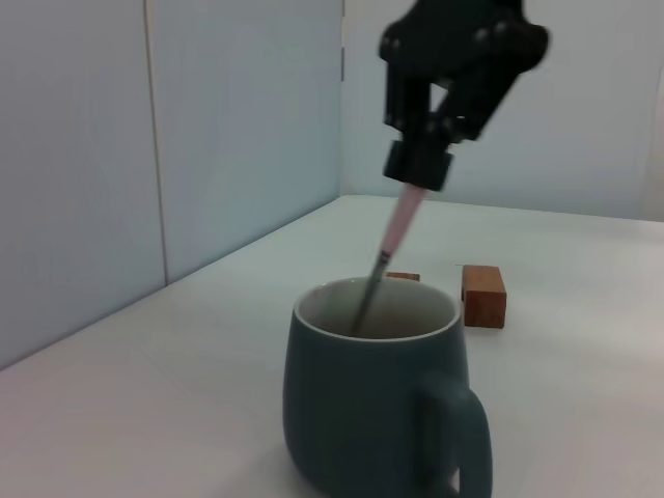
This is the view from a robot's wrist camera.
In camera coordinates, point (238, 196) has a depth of six hundred fifty-eight millimetres.
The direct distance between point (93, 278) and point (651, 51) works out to six hundred sixty-three millimetres.
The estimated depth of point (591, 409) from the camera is three hundred seventy-five millimetres.
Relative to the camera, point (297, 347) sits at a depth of two hundred eighty-six millimetres.
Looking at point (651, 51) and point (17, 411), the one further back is point (651, 51).
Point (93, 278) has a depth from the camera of four hundred eighty-eight millimetres.
